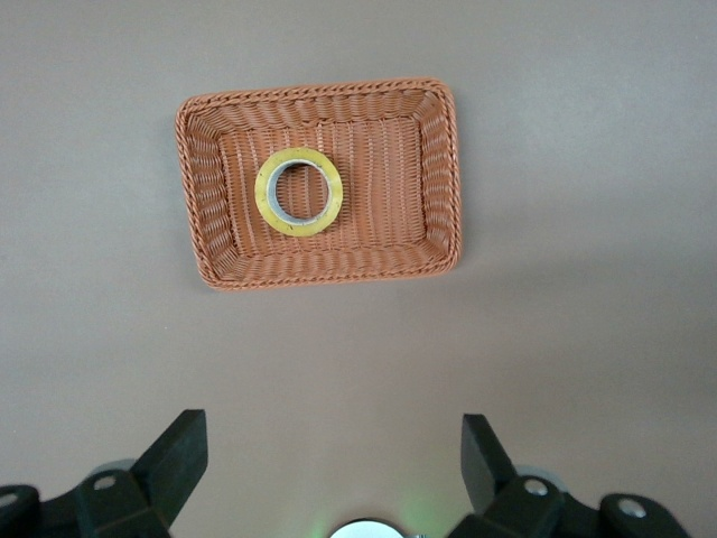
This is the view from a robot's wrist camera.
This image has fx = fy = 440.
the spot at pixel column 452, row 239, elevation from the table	65mm
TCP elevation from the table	475mm
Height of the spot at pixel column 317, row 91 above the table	58mm
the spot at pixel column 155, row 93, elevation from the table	0mm
